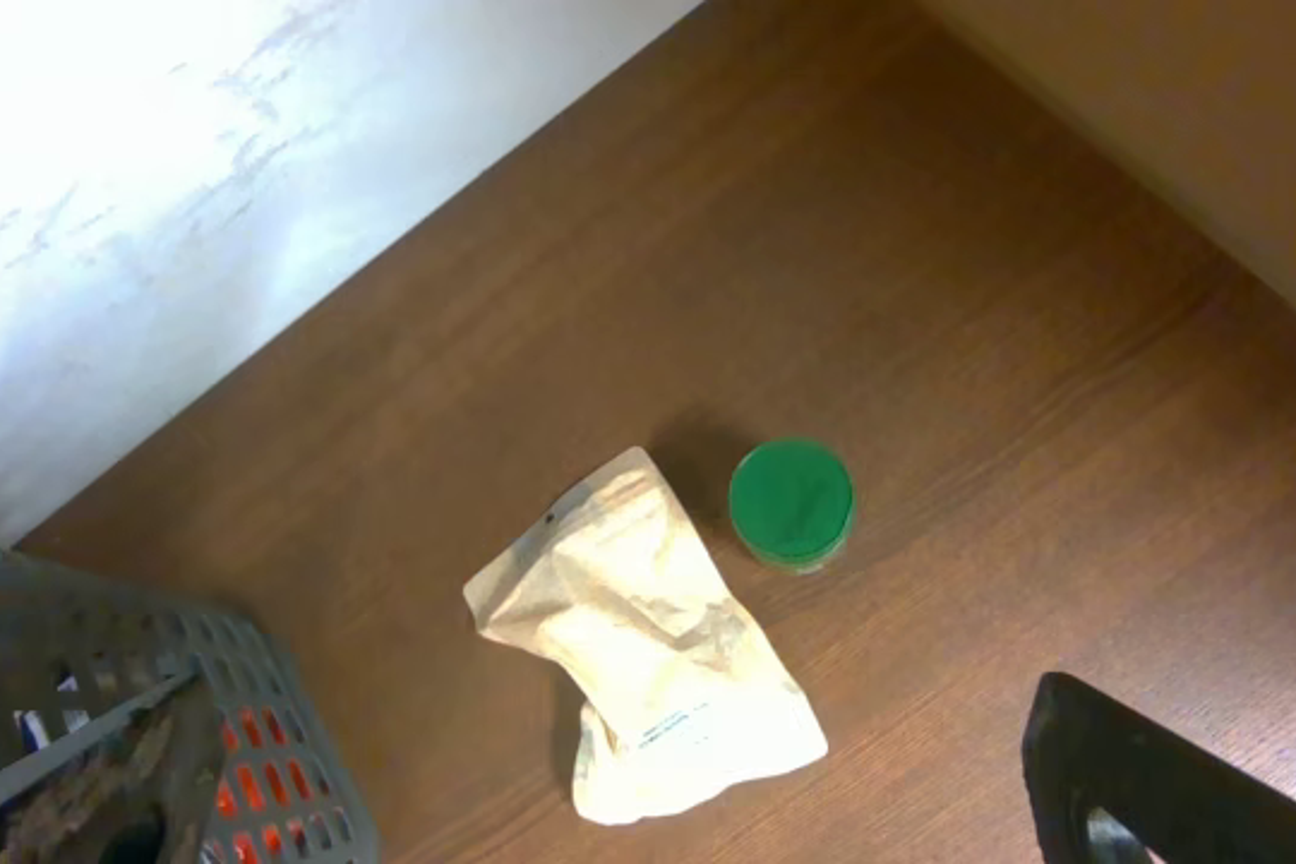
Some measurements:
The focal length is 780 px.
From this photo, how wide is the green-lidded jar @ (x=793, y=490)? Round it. 6 cm
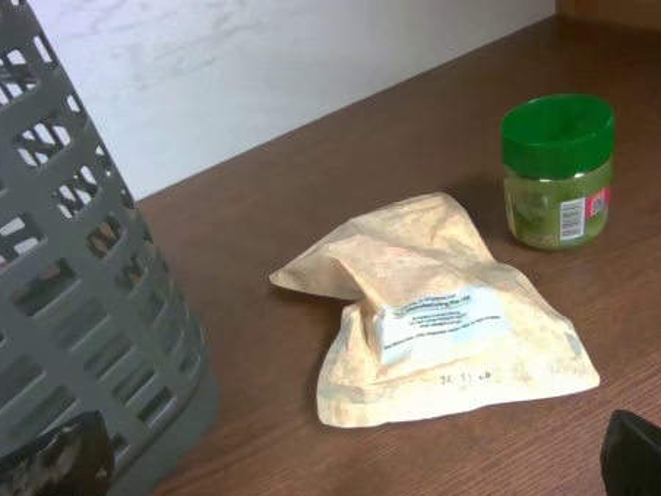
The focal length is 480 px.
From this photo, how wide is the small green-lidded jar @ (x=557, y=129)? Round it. 6 cm
